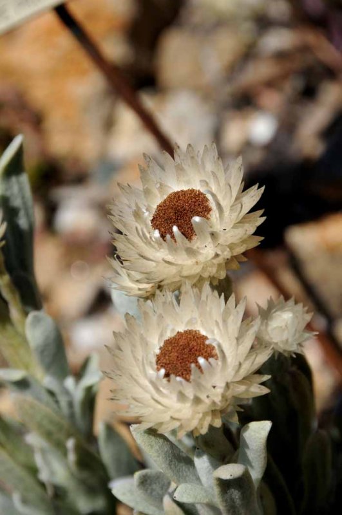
(1) Please determine how far apart the fuzzy leaf at pixel (85,393) and the point at (276,308) are. Reply in plain English.
Solution: The real-world distance between the fuzzy leaf at pixel (85,393) and the point at (276,308) is approximately 6.3 centimeters.
(2) Please determine how far apart the point at (43,347) and the diagonal metal rod at pixel (113,76) are. Reply in plain English.
Solution: The real-world distance between the point at (43,347) and the diagonal metal rod at pixel (113,76) is approximately 7.5 centimeters.
(3) Please determine how far apart the brown flower center at pixel (184,353) and the point at (164,421) are. Reply in plain English.
Solution: The real-world distance between the brown flower center at pixel (184,353) and the point at (164,421) is approximately 1.3 centimeters.
(4) Please determine how far apart the white flower at pixel (187,362) and the point at (171,160) are. Reply in plain English.
Solution: The real-world distance between the white flower at pixel (187,362) and the point at (171,160) is approximately 4.2 centimeters.
(5) Give the depth of the white flower at pixel (187,362) relative to the camera. Reply in plain English.
Solution: Seen from the camera, the white flower at pixel (187,362) lies at a depth of 18.5 centimeters.
(6) Is the brown flower center at pixel (184,353) less than 30 centimeters out from the lens?
Solution: yes
(7) I'm trying to figure out if the point at (43,347) or the point at (276,308) is closer to the camera. Which? Reply in plain English.
Solution: Of the point at (43,347) and the point at (276,308), the one in front from the camera's view is the point at (276,308).
(8) Camera distance of the diagonal metal rod at pixel (113,76)? Reply in plain English.
Solution: The camera sees the diagonal metal rod at pixel (113,76) at a depth of 26.0 centimeters.
